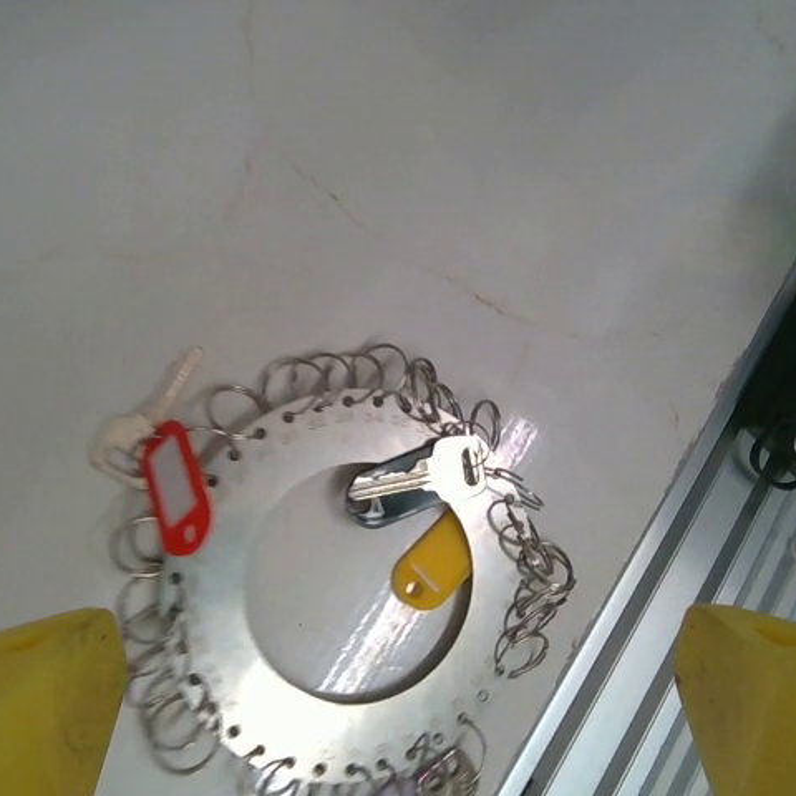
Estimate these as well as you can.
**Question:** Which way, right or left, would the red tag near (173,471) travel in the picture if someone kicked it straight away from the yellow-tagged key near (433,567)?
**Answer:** left

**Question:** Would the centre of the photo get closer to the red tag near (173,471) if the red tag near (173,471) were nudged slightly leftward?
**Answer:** no

